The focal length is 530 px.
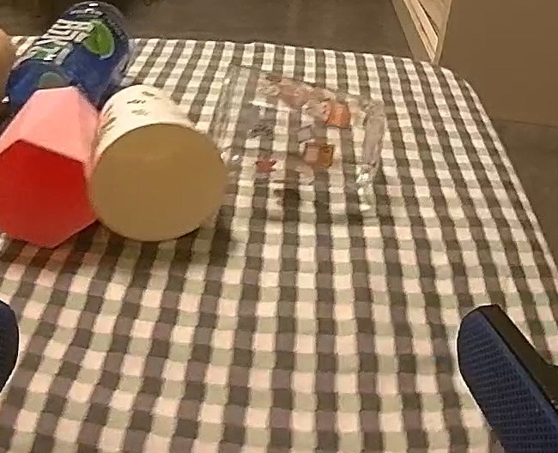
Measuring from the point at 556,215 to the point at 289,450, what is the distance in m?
1.118

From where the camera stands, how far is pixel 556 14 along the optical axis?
3.794 feet

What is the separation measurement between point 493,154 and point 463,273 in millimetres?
135

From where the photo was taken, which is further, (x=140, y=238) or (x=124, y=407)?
(x=140, y=238)

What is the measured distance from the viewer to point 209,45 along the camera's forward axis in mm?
473

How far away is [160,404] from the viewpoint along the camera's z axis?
216mm

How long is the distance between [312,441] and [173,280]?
0.109 m

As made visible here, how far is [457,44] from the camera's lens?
125.0cm

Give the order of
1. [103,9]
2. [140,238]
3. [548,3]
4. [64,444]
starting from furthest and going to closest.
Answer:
1. [548,3]
2. [103,9]
3. [140,238]
4. [64,444]

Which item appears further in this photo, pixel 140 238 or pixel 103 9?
pixel 103 9

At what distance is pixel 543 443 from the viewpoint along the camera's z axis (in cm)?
7.6

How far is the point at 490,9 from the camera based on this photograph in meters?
1.174

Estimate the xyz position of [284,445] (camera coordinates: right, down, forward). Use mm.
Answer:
(3, 91, 206)

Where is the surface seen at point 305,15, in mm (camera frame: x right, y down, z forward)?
(109, -808, 1930)

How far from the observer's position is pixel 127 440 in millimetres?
201

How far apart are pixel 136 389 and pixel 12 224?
11.8cm

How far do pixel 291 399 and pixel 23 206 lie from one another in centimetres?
16.7

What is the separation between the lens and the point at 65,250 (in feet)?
0.905

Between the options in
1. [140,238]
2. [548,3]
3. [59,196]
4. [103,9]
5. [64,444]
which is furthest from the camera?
[548,3]

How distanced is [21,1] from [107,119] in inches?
84.26

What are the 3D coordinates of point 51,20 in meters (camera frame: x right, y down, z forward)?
(-0.875, -0.776, 1.785)

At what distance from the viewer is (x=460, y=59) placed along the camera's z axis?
1.276m
